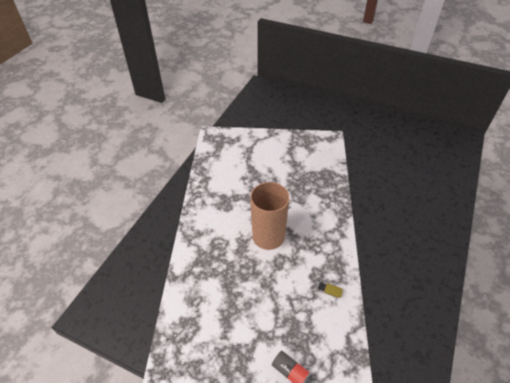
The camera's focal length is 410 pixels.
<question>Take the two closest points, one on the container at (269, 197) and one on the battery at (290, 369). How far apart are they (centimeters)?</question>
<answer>18.3</answer>
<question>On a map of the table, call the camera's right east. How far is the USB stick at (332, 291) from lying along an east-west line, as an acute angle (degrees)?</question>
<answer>23</answer>
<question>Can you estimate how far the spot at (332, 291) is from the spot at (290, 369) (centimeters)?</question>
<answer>14.9</answer>
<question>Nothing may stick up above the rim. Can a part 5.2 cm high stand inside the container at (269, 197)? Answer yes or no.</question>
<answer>yes</answer>
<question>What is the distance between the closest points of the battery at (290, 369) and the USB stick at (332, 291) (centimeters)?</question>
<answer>12.2</answer>
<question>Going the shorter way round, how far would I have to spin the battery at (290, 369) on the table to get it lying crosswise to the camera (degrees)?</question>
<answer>39</answer>
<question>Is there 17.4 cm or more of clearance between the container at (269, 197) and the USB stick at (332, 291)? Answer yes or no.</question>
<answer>no</answer>
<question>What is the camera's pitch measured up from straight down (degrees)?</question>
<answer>41</answer>
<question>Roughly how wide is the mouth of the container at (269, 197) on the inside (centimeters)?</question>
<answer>6.0</answer>
